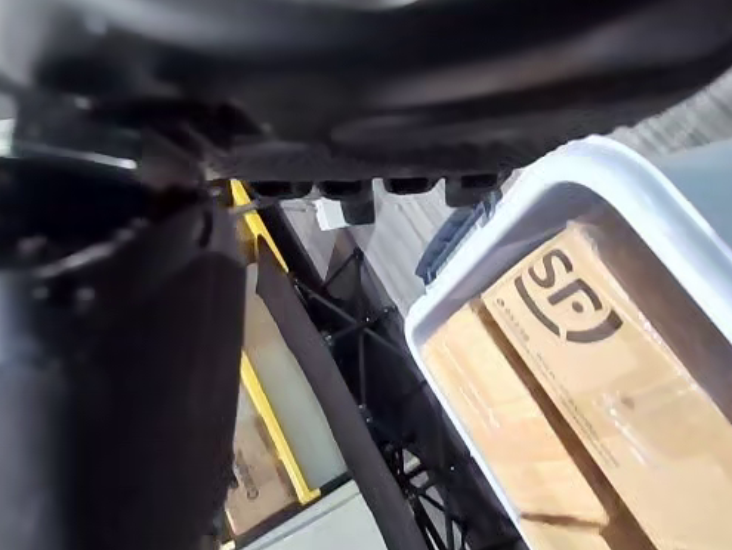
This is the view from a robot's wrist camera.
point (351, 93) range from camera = 56 millimeters.
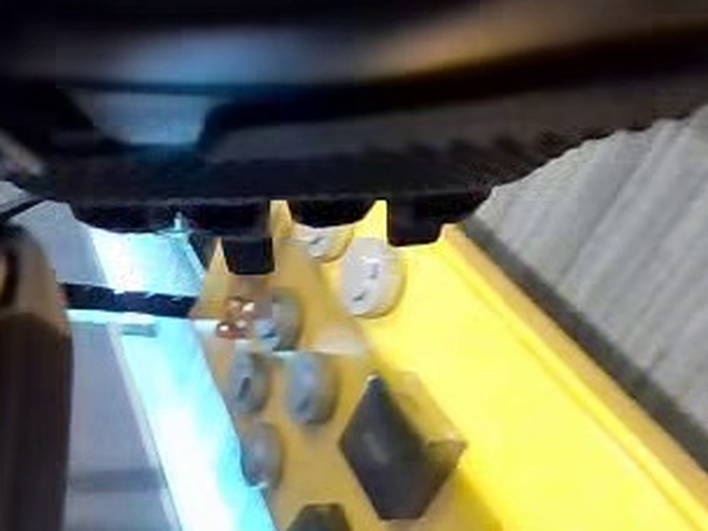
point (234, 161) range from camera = 69 millimeters.
